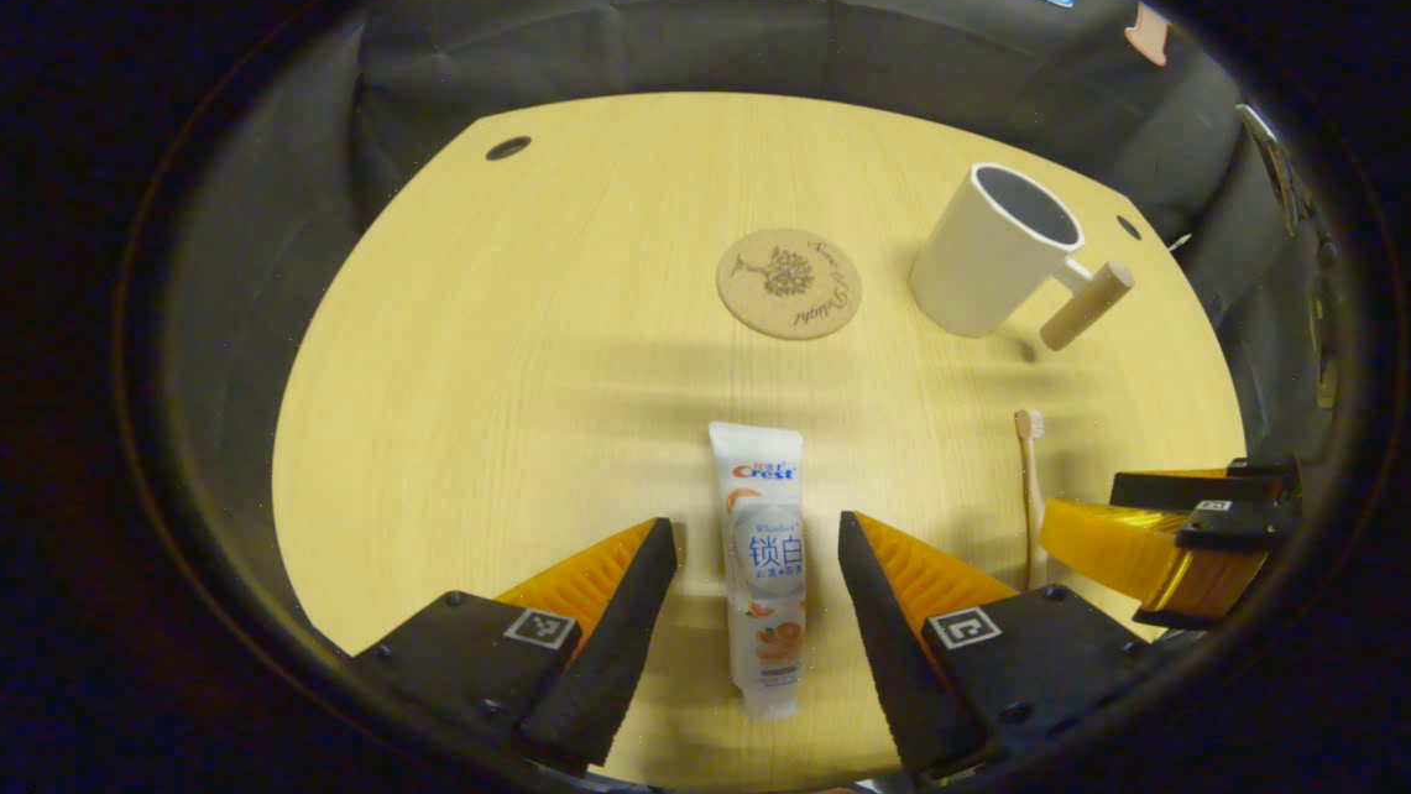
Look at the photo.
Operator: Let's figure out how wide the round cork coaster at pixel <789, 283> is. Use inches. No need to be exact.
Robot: Approx. 3 in.
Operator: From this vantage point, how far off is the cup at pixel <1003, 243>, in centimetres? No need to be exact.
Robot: Approx. 16 cm.
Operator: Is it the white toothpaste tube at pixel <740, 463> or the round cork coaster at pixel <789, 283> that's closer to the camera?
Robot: The white toothpaste tube.
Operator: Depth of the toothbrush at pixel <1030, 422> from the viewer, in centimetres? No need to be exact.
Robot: Approx. 20 cm.
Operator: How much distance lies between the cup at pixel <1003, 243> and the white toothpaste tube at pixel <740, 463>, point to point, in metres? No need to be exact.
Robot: Approx. 0.17 m.
